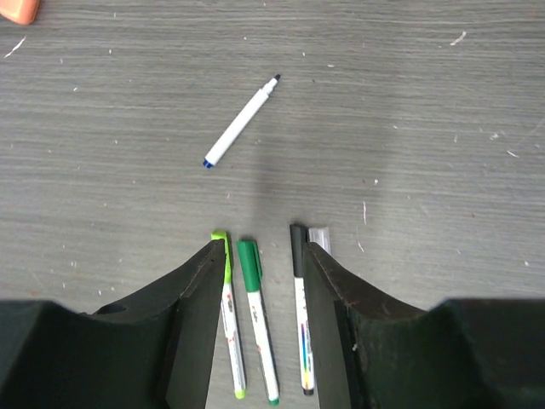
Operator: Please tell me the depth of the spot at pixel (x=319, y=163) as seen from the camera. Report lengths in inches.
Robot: 9.9 inches
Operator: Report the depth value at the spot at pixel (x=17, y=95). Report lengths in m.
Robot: 0.277 meters
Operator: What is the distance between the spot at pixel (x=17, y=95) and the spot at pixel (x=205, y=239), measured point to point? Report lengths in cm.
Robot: 19.9 centimeters
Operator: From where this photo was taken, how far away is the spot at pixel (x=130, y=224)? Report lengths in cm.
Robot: 27.9 centimeters
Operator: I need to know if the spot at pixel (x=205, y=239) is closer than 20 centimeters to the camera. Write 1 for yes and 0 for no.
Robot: 0
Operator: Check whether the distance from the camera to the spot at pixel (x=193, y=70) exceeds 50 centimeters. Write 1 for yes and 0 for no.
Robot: 0
